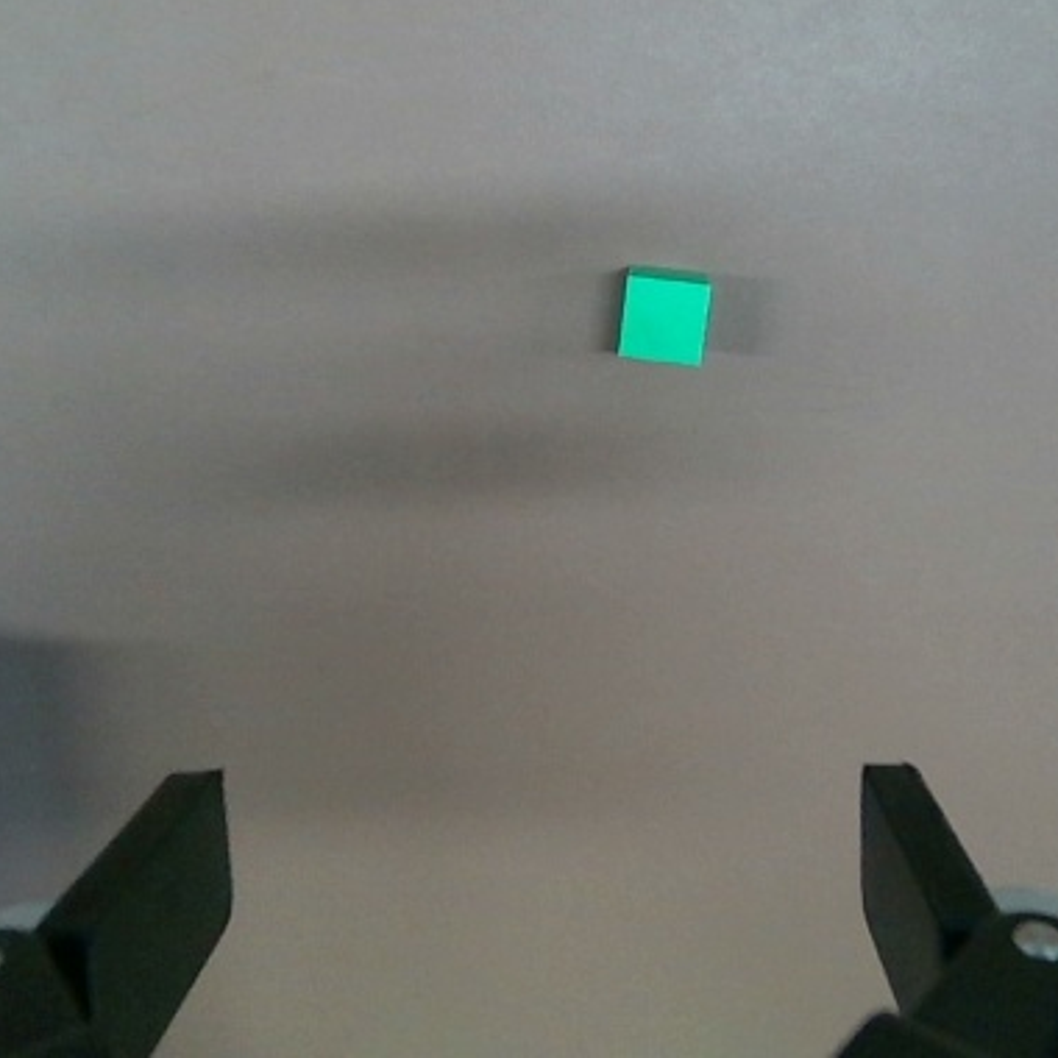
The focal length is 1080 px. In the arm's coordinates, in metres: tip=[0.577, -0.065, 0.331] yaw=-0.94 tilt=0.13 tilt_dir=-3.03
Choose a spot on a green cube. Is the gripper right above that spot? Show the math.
Green cube: pixel (666, 316)
Spot straight below the gripper: (633, 356)
Offset right in the picture: about 0.016 m
Offset up in the picture: about 0.023 m
Picture right, in the arm's axes = (cos(yaw), sin(yaw)) = (cos(-0.94), sin(-0.94)) = (0.590, -0.808)
Picture up, in the arm's axes = (-sin(yaw), cos(yaw)) = (0.808, 0.590)
Move = offset right * picture right + offset up * picture up = 0.016 * (0.590, -0.808) + 0.023 * (0.808, 0.590) = (0.028, 0.001) m
New position = tip + move = (0.577, -0.065) + (0.028, 0.001) = (0.605, -0.064) m
Distance to move = sqrt(0.028^2 + 0.001^2) = 0.028 m
Lined up (within 0.02 m)? 0.028 >= 0.02, so no
